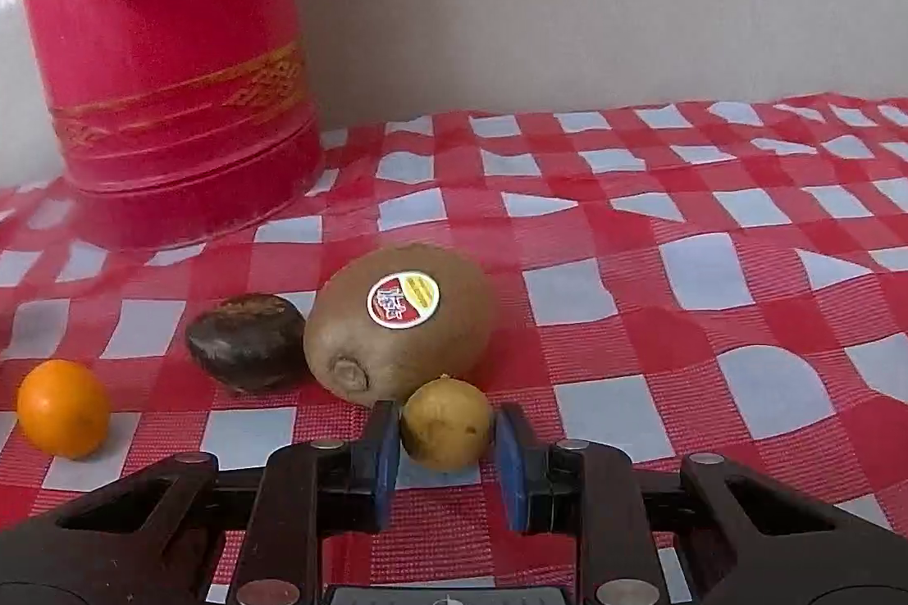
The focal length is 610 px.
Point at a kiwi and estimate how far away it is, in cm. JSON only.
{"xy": [364, 361], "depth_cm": 16.4}
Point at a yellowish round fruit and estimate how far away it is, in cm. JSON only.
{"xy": [446, 416], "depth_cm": 14.7}
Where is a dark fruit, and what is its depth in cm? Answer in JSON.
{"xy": [245, 342], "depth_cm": 18.1}
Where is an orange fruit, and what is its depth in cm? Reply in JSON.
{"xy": [63, 408], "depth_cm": 15.6}
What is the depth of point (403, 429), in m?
0.153
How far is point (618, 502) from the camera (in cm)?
8.3
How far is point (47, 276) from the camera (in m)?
0.261
